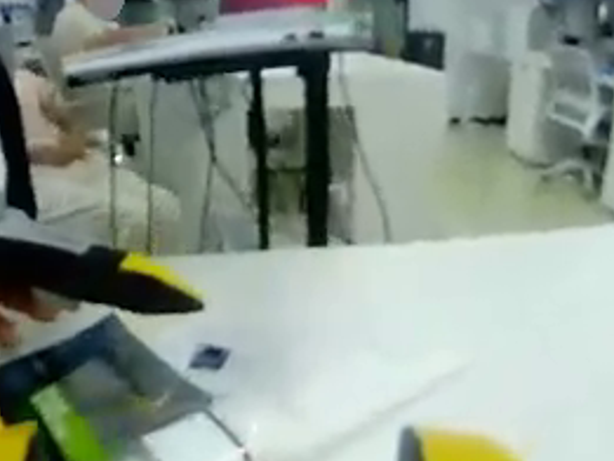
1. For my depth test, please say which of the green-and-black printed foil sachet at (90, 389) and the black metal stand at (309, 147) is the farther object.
The black metal stand.
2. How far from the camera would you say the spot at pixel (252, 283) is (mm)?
387 mm.
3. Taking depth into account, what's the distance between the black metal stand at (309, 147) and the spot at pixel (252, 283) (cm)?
35.8 cm.
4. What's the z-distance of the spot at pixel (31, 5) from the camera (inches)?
191.6 in.
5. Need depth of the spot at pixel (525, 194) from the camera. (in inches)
114.5 in.
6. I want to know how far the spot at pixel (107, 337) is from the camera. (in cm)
30.5 cm.
